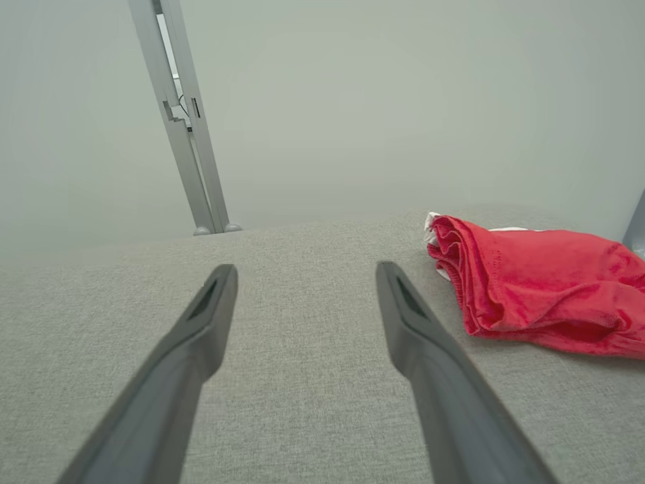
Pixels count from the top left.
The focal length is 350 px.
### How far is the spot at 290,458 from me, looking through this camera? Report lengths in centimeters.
19.7

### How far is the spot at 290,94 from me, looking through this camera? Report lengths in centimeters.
62.9

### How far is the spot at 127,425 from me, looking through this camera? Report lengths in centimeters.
5.8

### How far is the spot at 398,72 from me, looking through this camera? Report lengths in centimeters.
62.7

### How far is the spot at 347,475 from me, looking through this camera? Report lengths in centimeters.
19.0

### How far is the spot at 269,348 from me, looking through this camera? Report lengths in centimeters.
26.5

